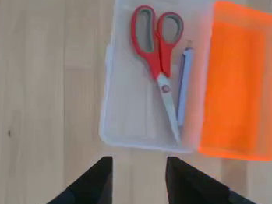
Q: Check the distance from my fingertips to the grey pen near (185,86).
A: 0.270m
